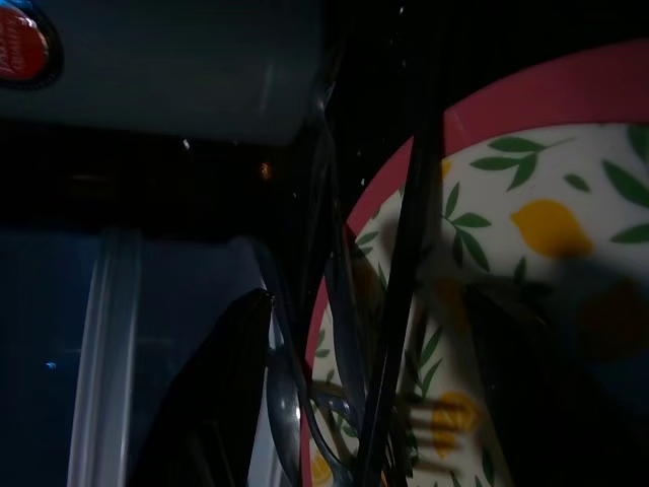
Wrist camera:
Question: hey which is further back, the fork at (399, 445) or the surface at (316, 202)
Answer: the surface at (316, 202)

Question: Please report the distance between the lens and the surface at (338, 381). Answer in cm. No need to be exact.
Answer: 18 cm

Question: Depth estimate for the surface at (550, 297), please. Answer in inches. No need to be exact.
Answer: 4 in

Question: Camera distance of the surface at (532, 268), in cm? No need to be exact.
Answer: 9 cm

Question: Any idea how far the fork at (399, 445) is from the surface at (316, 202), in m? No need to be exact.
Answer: 0.10 m

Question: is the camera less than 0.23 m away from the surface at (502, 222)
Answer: yes

